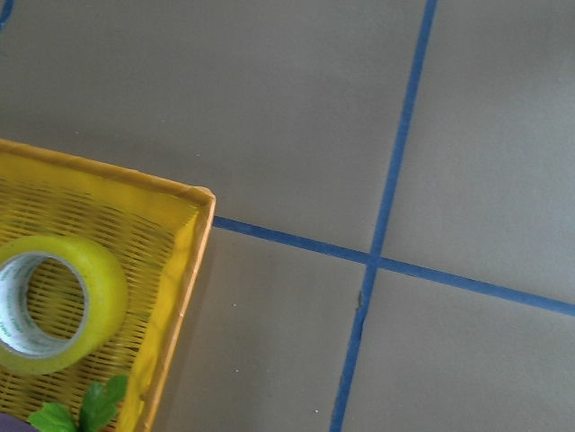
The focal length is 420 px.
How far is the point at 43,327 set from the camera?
1.219 ft

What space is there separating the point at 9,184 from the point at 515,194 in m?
0.465

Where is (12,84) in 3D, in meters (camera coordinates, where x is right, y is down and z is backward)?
(-0.268, -0.126, -0.401)

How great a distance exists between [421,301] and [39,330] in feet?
1.123

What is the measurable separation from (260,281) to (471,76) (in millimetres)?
278

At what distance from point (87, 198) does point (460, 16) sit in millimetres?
392

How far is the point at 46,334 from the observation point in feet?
1.204

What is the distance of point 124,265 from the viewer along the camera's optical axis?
0.374 m

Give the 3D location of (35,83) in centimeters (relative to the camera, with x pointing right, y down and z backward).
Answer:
(-24.5, -12.7, -40.0)

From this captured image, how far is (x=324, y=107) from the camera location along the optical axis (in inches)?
15.54

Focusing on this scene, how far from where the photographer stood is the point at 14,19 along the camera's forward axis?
1.335ft

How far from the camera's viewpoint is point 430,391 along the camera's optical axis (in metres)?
0.368

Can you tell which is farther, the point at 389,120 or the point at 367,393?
the point at 389,120

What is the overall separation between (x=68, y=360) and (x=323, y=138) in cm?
28.5

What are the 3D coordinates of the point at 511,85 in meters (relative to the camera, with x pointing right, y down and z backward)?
(0.212, -0.123, -0.394)

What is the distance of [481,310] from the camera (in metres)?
0.375

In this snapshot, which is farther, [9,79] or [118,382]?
[9,79]

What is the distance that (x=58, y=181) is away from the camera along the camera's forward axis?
356 mm

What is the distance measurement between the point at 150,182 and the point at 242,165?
0.095 m

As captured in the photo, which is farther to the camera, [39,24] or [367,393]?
[39,24]

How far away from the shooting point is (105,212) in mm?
378
